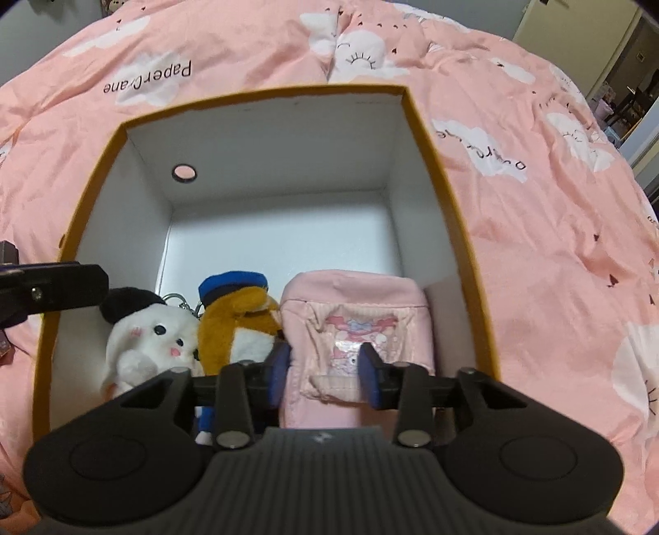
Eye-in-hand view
Q1. Check whether the distance from the camera to the spot at pixel (523, 452) is below 2 centimeters. Reply YES or NO.
A1. NO

Q2. Quick one: depth of the black ear at (133, 302)?
A2. 17.1 centimeters

Q3. what depth is the blue cap at (233, 280) at
A3. 18.2 centimeters

Q4. Quick one: the spot at pixel (339, 336) or the spot at pixel (388, 208), which is farther out from the camera?
A4. the spot at pixel (388, 208)

Q5. Find the depth of the spot at pixel (185, 117).
A5. 18.9 centimeters

Q6. distance from camera to the spot at pixel (563, 196)?
A6. 33.1 centimeters

Q7. the depth at the spot at pixel (504, 391)?
A7. 7.1 centimeters

Q8. Estimate the distance that separates the black ear at (133, 302) and the blue cap at (233, 280).
A8. 7.0 centimeters

